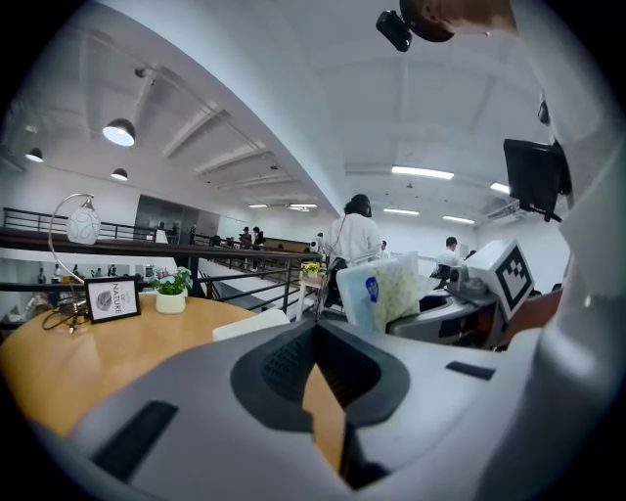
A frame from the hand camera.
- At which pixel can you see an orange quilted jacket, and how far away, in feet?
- No orange quilted jacket in view, so I can't say.
- Could you estimate how far the packet at column 391, row 291 is from the camera?
- Roughly 0.4 ft from the viewpoint.
